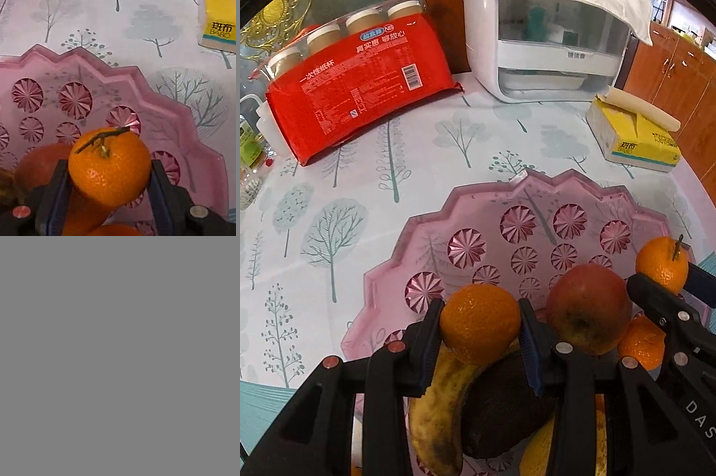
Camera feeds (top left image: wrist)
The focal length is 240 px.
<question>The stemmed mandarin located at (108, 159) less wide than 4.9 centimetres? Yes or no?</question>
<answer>yes</answer>
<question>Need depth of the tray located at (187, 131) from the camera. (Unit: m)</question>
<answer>about 0.140 metres</answer>
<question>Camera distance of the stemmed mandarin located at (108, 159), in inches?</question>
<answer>about 3.9 inches</answer>
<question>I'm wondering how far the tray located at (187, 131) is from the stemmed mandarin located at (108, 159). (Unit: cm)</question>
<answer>about 6.3 centimetres</answer>
